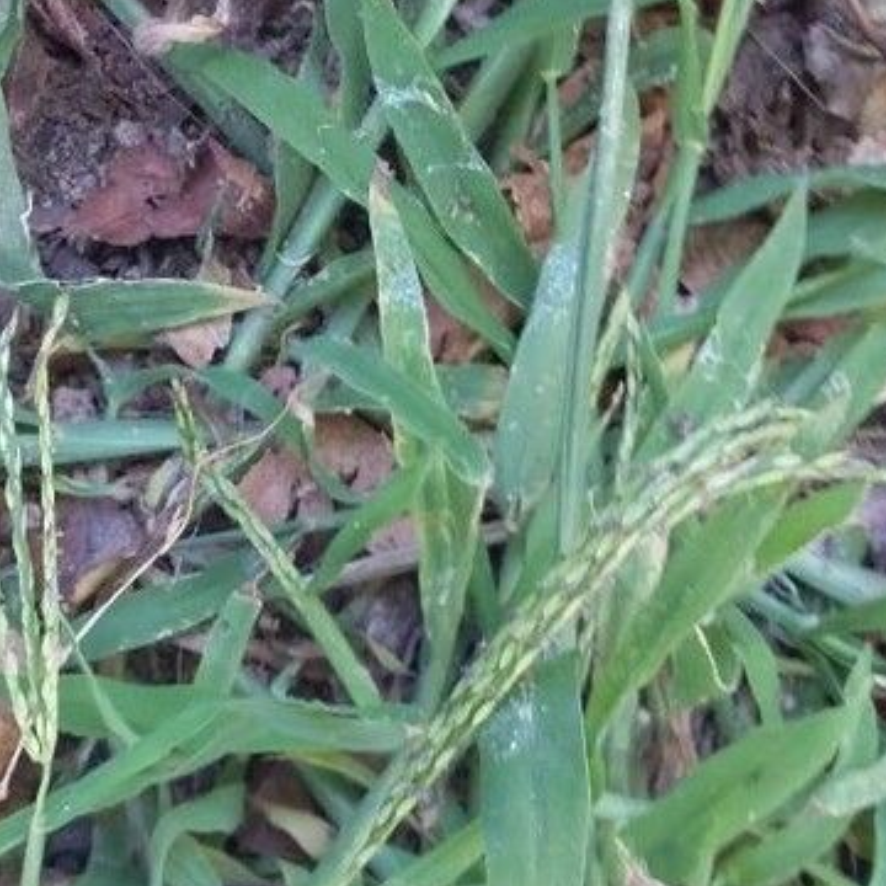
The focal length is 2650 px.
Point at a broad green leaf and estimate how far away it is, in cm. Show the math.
Position in the image: (439, 481)
Endpoints: (380, 180), (444, 682)
Apparent size = sqrt((444 - 380)**2 + (682 - 180)**2) = 506 px
Physical size ~ 7.2 cm
Depth = focal length * physical size / apparent size = 2650 * 7.2 / 506 = 37.7 cm
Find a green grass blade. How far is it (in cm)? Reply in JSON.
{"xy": [535, 833], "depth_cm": 35.3}
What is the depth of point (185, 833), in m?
0.388
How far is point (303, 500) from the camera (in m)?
0.405
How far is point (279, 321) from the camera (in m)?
0.408
